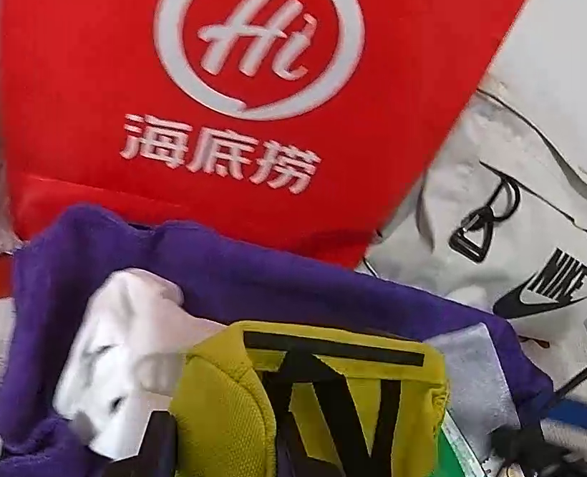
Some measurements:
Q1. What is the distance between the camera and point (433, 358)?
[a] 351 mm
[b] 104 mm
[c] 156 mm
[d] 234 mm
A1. [c]

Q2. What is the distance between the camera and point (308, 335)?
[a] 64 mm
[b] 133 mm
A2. [b]

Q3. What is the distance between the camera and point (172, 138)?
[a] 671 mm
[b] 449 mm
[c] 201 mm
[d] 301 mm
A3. [c]

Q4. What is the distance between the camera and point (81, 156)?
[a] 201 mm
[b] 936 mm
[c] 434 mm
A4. [a]

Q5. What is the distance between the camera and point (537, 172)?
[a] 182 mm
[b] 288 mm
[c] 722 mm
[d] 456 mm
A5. [b]

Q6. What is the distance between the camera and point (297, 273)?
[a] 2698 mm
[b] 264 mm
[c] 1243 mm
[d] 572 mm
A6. [b]

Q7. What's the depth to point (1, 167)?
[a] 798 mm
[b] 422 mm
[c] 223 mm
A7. [c]

